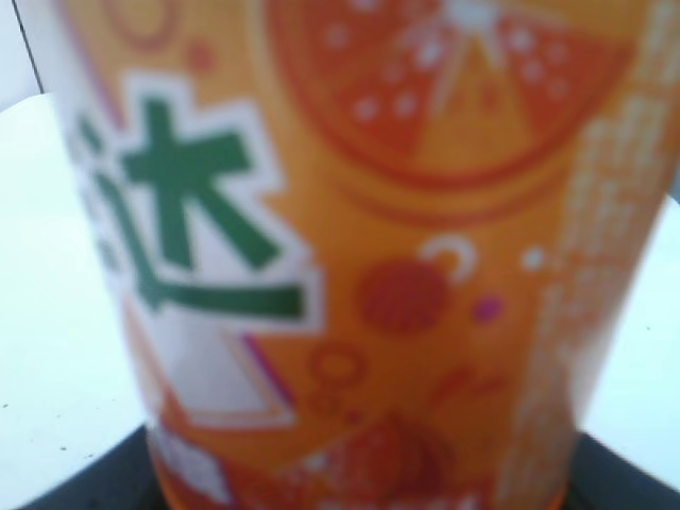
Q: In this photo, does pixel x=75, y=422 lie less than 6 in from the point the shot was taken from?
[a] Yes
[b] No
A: b
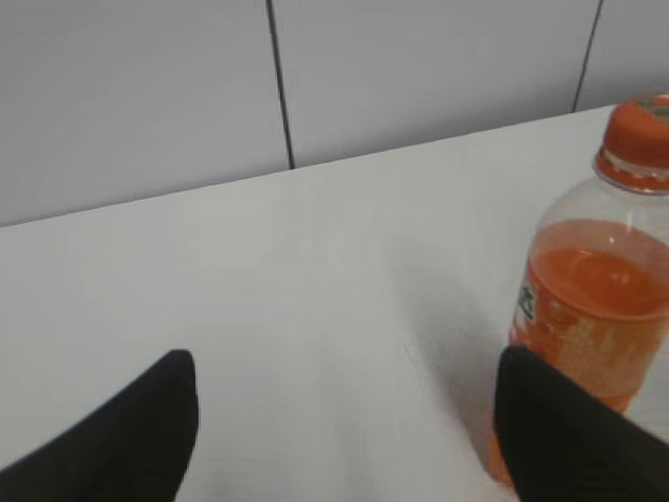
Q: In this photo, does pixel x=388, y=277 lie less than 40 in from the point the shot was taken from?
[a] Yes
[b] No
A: a
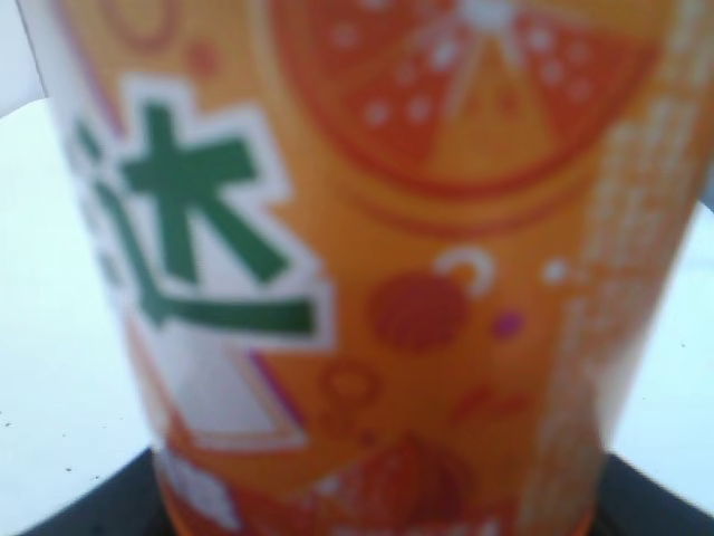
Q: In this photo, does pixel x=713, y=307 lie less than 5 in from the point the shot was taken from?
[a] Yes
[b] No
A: b
